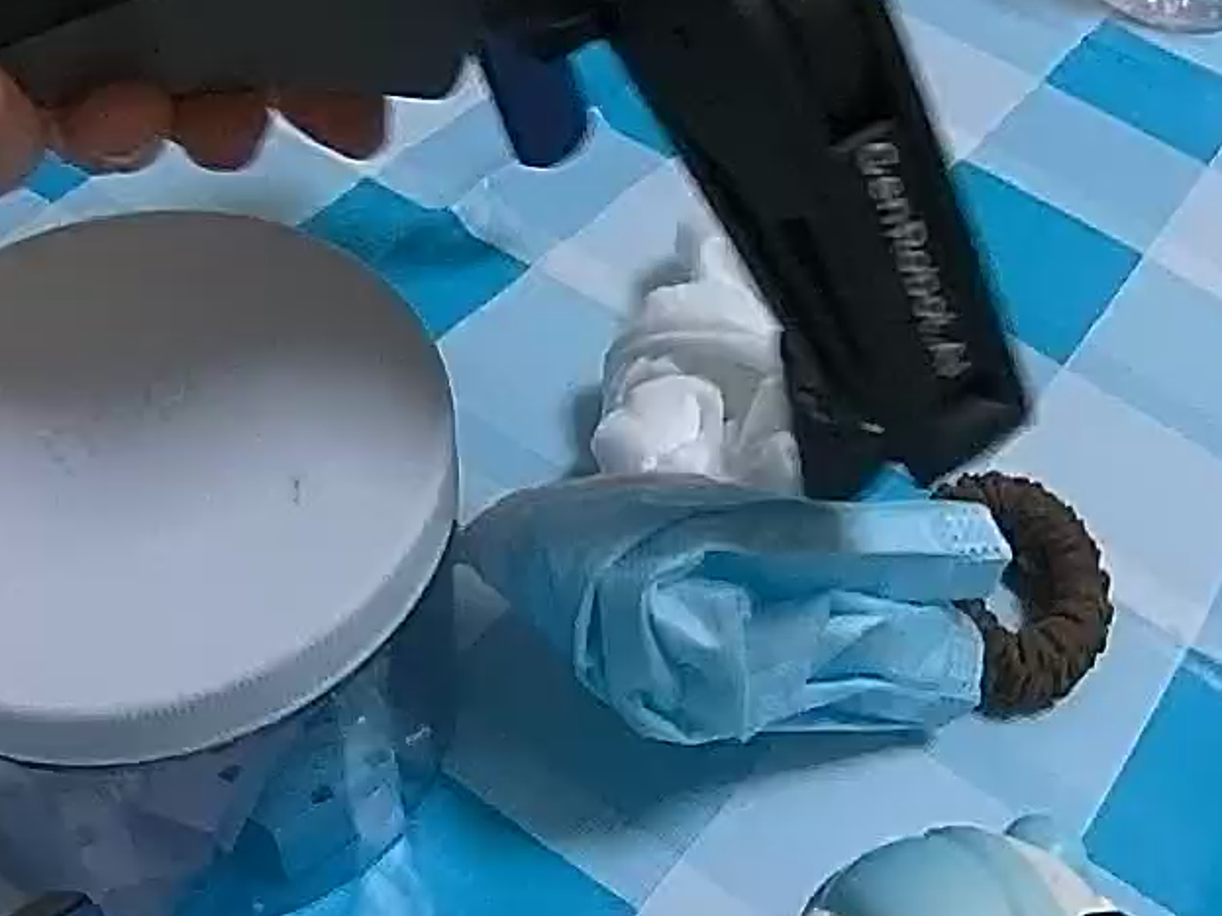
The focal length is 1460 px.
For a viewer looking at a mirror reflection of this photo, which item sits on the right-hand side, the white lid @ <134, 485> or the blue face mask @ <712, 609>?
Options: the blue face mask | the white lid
the white lid
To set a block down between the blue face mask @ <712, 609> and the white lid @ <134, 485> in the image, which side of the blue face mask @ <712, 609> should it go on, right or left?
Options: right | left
left
